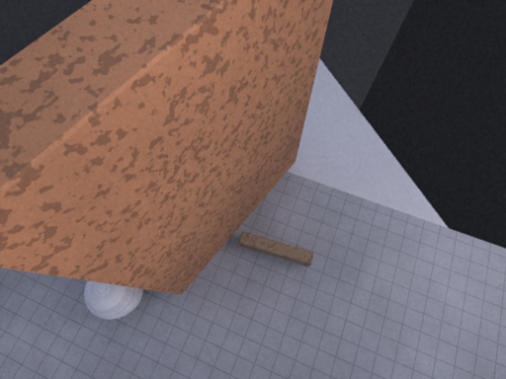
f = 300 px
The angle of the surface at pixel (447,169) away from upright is 0 degrees.
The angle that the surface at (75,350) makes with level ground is 0 degrees.
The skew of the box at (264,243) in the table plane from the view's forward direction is 69 degrees.
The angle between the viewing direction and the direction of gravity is 21 degrees.
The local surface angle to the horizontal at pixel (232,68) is 90 degrees.
